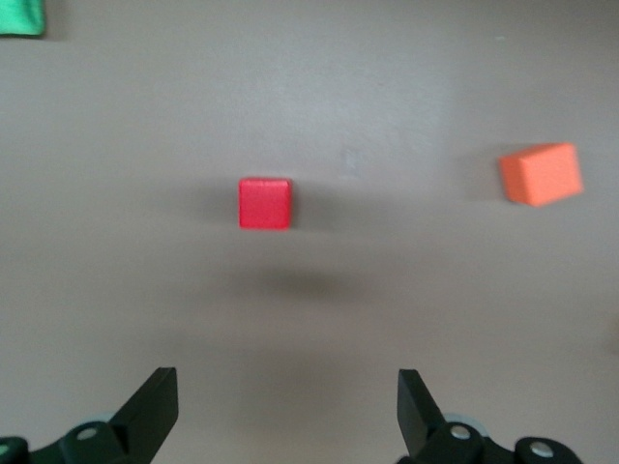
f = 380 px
Give the along-axis distance from the fingertip plane to the red block at (265, 198). Answer in a sentence.
The remaining forward travel before the fingers are even with the red block at (265, 198) is 8.3 inches.

Give the along-axis distance from the fingertip plane to the orange cube at (540, 174). Answer in a sentence.
The remaining forward travel before the fingers are even with the orange cube at (540, 174) is 8.2 inches.

Give the along-axis distance from the fingertip plane to the green cloth at (22, 16). Answer in a sentence.
The remaining forward travel before the fingers are even with the green cloth at (22, 16) is 8.4 inches.

